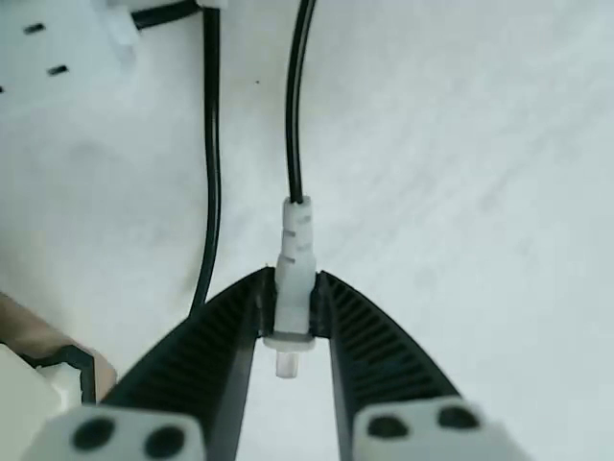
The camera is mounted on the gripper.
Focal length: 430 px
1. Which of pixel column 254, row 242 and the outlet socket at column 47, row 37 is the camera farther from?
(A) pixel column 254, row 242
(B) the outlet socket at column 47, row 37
A
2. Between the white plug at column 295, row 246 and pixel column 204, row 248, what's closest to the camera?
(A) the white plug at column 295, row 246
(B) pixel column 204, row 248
A
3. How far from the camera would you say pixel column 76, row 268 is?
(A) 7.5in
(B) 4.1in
A
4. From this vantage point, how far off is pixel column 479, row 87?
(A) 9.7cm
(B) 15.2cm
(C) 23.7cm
B
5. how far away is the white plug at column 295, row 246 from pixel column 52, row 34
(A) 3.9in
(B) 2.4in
A
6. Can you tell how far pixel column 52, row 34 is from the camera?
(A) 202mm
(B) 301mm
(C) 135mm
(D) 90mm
C
